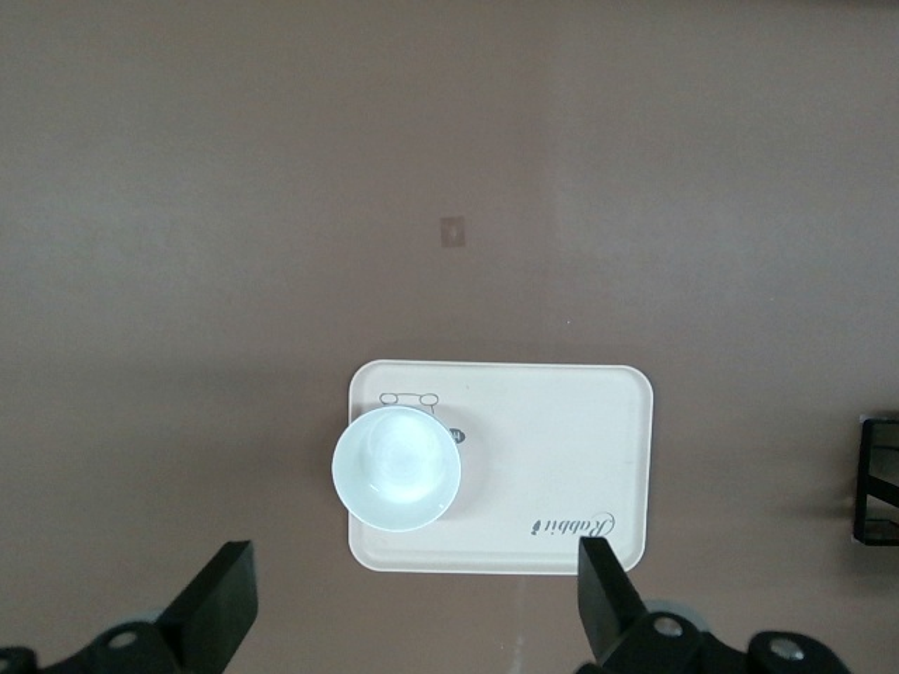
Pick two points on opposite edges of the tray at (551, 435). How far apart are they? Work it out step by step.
Actual size ≈ 21.9 cm
Edges: (497, 572), (501, 364)
Apparent size = √((501 − 497)² + (572 − 364)²) = 208 px
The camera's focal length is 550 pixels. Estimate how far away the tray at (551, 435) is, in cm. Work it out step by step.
Distance from the camera = focal length × actual size ÷ apparent size = 550 × 21.9 ÷ 208 = 57.9 cm
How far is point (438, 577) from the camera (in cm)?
57.2
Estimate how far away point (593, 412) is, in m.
0.556
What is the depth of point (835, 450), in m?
0.562
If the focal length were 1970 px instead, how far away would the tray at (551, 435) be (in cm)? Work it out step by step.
Distance from the camera = focal length × actual size ÷ apparent size = 1970 × 21.9 ÷ 208 = 207.4 cm
